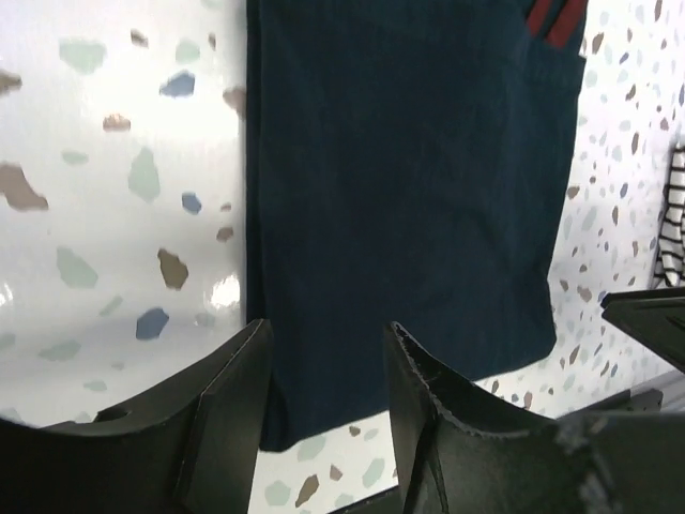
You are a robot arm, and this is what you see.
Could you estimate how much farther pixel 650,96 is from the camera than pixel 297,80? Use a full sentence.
The camera's distance to pixel 650,96 is greater than its distance to pixel 297,80 by 20.0 cm.
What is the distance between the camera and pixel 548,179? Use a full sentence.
The estimated depth of pixel 548,179 from the camera is 31.1 cm.
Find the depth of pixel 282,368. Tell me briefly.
Looking through the camera, pixel 282,368 is about 20.8 cm away.
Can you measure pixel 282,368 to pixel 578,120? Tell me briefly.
Going straight from pixel 282,368 to pixel 578,120 covers 30.7 cm.
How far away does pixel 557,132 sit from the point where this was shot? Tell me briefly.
From the lens, pixel 557,132 is about 30.8 cm away.
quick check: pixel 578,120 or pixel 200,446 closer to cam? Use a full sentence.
In this photo, of pixel 578,120 and pixel 200,446, the one closer to the camera is pixel 200,446.
